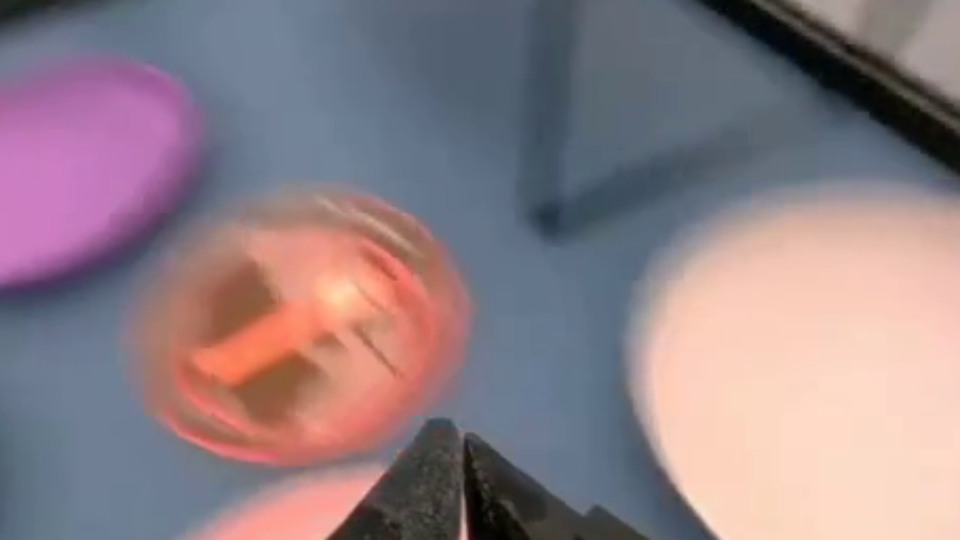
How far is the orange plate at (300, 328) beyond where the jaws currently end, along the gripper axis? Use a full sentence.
Only counting the approach direction, the orange plate at (300, 328) is forward of the fingertip plane by 21.3 cm.

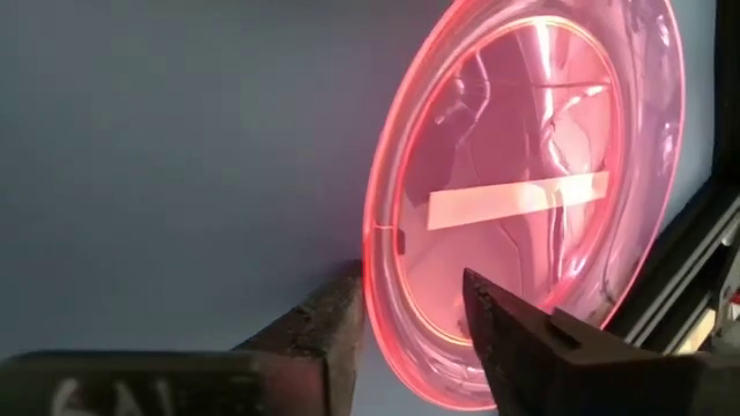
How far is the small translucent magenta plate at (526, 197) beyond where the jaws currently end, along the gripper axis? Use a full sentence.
Only counting the approach direction, the small translucent magenta plate at (526, 197) is forward of the fingertip plane by 3.1 cm.

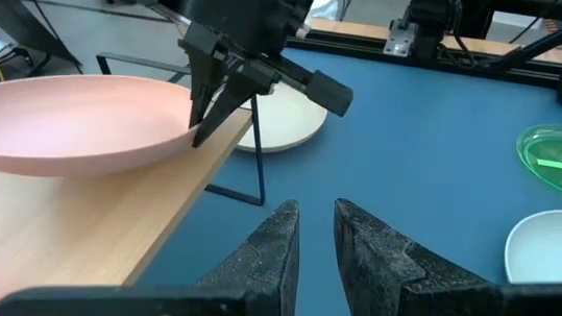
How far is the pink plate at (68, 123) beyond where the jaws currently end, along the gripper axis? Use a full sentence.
Only counting the approach direction, the pink plate at (68, 123) is forward of the fingertip plane by 18.8 cm.

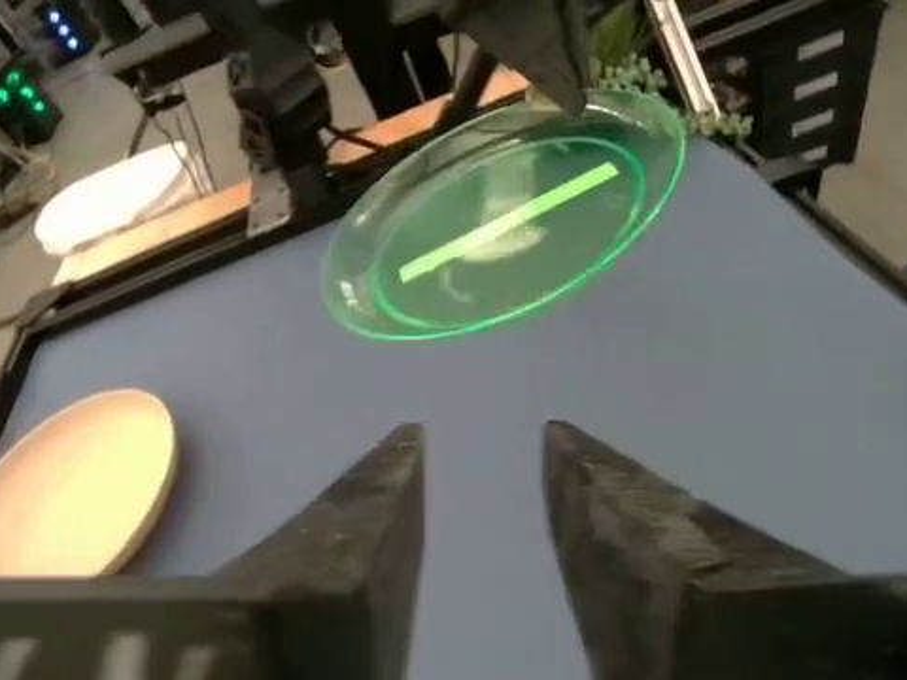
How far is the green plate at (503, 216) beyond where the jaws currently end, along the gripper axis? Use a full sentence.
Only counting the approach direction, the green plate at (503, 216) is forward of the fingertip plane by 18.3 cm.

